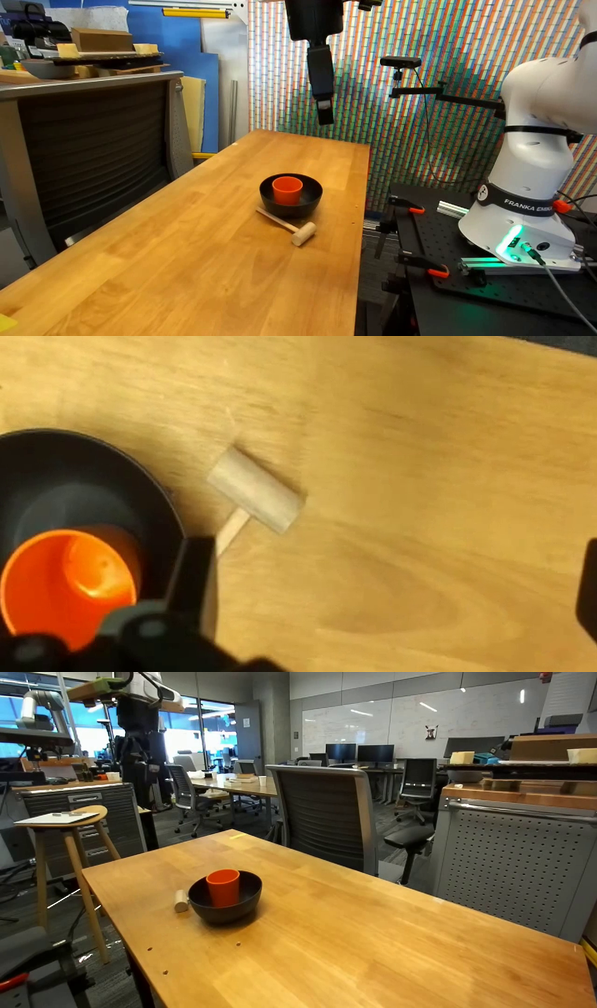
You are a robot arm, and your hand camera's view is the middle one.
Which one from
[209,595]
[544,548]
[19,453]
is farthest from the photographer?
[544,548]

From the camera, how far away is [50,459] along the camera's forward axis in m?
0.444

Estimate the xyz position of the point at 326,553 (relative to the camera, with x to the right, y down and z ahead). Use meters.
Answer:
(0.019, 0.035, 0.474)

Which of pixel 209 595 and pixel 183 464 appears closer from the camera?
pixel 209 595

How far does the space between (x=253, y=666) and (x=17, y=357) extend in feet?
1.375

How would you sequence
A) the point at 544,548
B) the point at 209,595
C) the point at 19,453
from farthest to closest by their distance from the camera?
the point at 544,548 > the point at 19,453 > the point at 209,595

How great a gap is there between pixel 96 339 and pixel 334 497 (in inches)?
7.56

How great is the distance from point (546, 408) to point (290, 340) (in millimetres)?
177

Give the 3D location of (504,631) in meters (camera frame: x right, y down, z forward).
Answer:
(0.144, 0.089, 0.484)

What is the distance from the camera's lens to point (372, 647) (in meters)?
0.484

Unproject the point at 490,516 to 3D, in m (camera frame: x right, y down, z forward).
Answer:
(0.131, 0.008, 0.473)

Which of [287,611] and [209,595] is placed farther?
[287,611]

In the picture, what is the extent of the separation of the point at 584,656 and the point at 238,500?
267 millimetres

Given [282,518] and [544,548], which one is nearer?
[282,518]

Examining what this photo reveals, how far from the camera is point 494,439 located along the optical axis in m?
0.465

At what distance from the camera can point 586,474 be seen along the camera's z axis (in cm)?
46.8

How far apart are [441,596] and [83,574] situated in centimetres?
24.5

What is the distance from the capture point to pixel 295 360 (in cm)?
45.6

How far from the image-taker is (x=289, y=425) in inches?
18.20

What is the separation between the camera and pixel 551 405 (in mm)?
461

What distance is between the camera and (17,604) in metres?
0.414

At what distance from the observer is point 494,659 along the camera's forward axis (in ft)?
1.598

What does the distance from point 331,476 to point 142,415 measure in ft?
0.444
